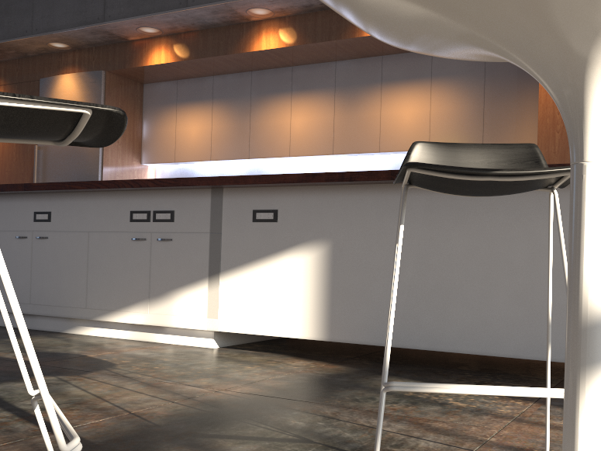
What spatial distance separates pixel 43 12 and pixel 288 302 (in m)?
5.05

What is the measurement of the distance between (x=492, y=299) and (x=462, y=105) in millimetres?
3237

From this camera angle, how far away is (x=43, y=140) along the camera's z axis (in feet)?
4.06

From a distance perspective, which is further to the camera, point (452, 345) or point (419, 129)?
point (419, 129)

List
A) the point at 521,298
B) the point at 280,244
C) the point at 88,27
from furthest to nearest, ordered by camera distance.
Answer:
1. the point at 88,27
2. the point at 280,244
3. the point at 521,298

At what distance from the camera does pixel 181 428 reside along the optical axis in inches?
81.7

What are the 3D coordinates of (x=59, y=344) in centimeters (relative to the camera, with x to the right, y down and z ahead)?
(-137, 68, 398)

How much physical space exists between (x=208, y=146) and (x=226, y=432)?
5.58 meters

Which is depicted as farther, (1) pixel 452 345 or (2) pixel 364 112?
(2) pixel 364 112

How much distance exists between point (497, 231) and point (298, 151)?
3.89 metres

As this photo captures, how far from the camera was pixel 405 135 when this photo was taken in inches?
245

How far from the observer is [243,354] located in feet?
12.2

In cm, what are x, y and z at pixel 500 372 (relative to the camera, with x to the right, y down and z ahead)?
(98, 72, 329)

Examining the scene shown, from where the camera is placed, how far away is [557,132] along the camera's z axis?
197 inches

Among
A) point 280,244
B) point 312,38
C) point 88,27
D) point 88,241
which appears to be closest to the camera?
point 280,244

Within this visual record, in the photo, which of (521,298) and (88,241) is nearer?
(521,298)

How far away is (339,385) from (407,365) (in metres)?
0.72

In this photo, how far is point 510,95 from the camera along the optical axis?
5.76 metres

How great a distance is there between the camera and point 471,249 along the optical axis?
124 inches

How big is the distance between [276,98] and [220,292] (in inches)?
138

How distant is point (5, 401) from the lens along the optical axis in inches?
94.9

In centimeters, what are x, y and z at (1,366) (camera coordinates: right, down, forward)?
(-134, 64, 315)

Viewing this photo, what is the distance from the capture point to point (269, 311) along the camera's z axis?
3.70 meters
